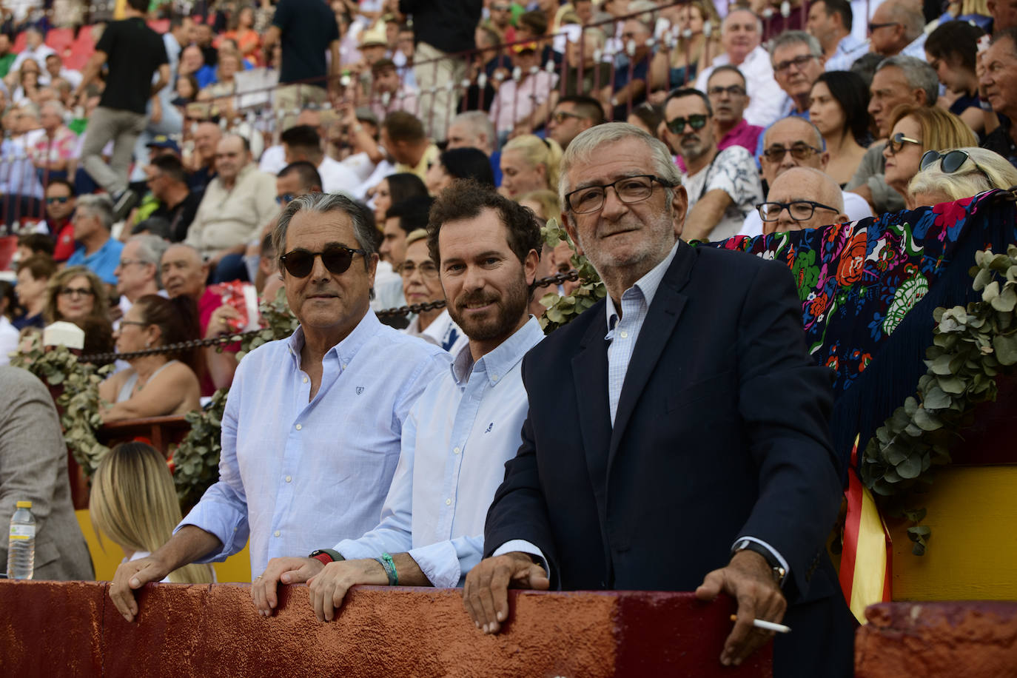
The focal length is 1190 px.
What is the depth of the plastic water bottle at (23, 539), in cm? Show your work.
Opposite edges: (24, 501), (20, 579)
Actual size ≈ 33.8 cm
Apparent size = √((24 - 20)² + (579 - 501)²) = 78 px
Distance from the camera = focal length · actual size / apparent size = 1190 · 33.8 / 78 = 515.7 cm
